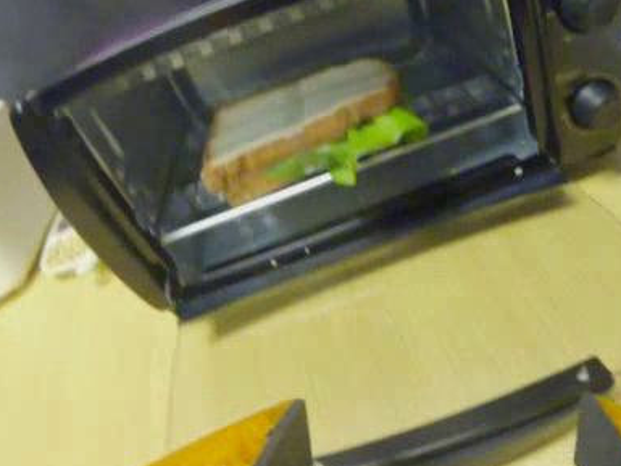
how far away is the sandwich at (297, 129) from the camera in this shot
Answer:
It's about 27.9 centimetres away.
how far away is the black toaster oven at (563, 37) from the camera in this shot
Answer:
It's about 24.3 centimetres away.
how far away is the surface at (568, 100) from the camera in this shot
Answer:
It's about 26.8 centimetres away.
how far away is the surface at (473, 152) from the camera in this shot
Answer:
It's about 30.6 centimetres away.
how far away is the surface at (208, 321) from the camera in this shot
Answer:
It's about 33.7 centimetres away.
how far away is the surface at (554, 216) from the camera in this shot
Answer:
It's about 29.9 centimetres away.
